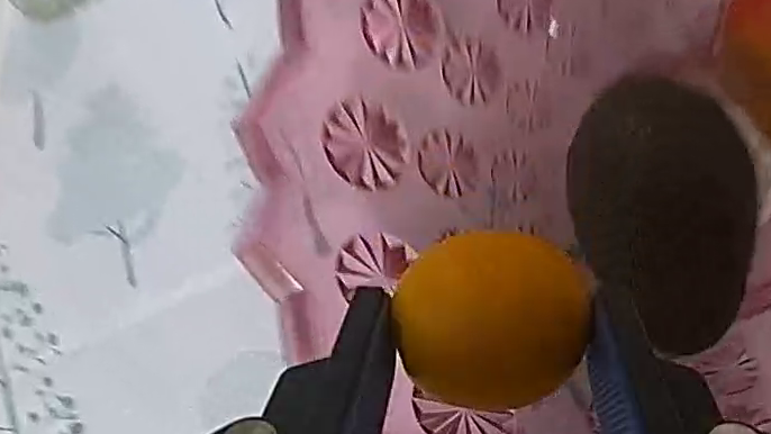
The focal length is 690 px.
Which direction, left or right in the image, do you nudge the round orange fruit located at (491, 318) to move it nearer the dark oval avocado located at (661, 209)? right
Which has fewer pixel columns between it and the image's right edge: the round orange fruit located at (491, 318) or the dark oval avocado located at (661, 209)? the dark oval avocado
